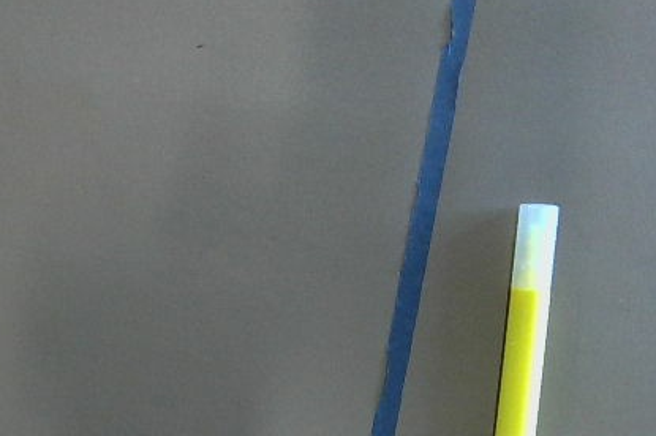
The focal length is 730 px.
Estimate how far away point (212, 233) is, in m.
0.327
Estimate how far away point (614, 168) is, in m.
0.307
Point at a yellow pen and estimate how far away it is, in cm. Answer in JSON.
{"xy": [538, 220], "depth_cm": 30.1}
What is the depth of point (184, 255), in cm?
32.9
